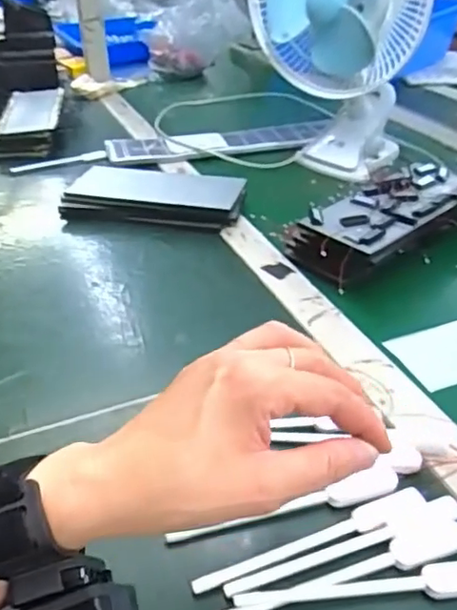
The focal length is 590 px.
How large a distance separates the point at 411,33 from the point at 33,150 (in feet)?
1.660

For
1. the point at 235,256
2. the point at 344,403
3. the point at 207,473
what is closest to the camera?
the point at 207,473

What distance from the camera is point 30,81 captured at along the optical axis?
98.3 centimetres

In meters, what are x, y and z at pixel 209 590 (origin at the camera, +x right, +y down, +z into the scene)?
(-0.011, 0.155, 0.325)

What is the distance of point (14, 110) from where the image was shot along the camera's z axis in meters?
0.890

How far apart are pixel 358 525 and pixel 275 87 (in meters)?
0.843

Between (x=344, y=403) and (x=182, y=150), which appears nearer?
(x=344, y=403)

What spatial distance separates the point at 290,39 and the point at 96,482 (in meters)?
0.599

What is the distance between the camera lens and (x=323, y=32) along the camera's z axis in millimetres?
681

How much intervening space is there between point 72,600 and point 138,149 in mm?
658

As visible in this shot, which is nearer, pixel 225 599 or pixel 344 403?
pixel 344 403

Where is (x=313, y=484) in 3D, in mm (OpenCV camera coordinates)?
(37, 78, 265)

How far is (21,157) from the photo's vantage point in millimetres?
810

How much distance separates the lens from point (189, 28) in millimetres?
1128

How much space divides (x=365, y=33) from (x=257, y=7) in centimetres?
13.5

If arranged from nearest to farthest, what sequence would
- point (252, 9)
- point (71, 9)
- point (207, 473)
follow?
point (207, 473), point (252, 9), point (71, 9)

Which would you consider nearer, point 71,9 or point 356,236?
point 356,236

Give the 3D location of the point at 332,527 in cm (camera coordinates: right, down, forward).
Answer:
(6.0, 12.9, 35.2)

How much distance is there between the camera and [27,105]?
91.8cm

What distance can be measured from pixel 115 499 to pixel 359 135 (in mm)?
637

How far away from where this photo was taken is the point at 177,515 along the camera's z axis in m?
0.246

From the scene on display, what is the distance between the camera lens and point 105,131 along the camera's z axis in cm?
90.3

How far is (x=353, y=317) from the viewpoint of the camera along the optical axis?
0.524 metres
